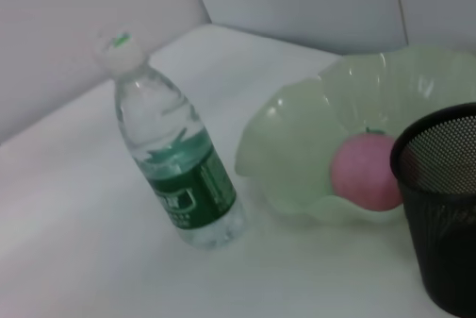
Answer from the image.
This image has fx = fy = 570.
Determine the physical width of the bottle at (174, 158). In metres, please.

Roughly 0.057 metres.

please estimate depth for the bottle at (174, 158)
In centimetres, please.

I'd say 41.8 centimetres.

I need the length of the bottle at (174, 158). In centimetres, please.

I'd put the bottle at (174, 158) at 17.9 centimetres.

